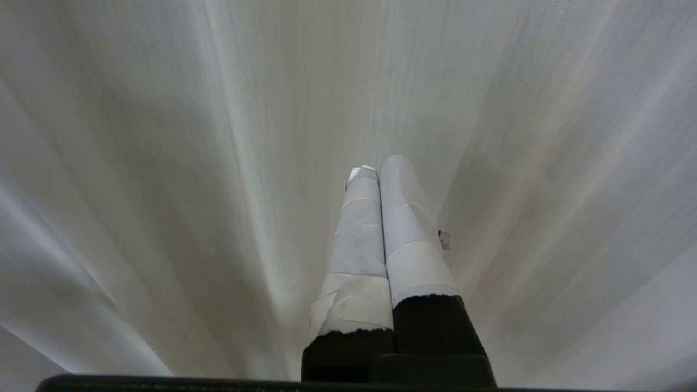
Depth to the surface at [98, 48], please. [centimeters] -> Roughly 12.3 centimetres.
camera to the surface at [226, 92] distance pls
[centimeters] -> Roughly 13.6 centimetres.
How far is the surface at [315, 22] to the surface at [489, 91]? [centimeters] -> Roughly 7.0 centimetres.
From the camera, how far is the surface at [111, 139]? [centimeters] -> Roughly 14.5 centimetres.
In three-dimensional space, how far apart are the surface at [111, 139] and the surface at [226, 92]? [centimeters] -> Roughly 5.5 centimetres.
